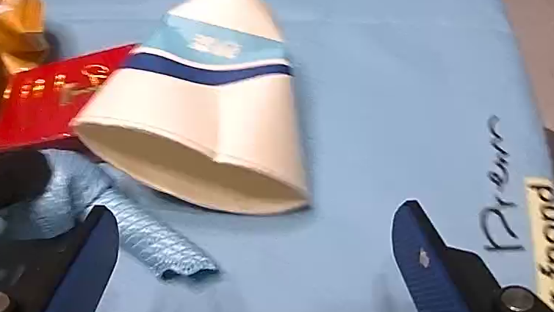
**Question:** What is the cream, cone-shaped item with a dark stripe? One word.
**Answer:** Hat

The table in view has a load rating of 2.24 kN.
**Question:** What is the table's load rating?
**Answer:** 2.24 kN

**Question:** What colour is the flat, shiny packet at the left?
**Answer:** The packet is red.

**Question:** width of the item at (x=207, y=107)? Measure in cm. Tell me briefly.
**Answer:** Something like 9.1 centimeters.

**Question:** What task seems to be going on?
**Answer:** Picking up items from a table

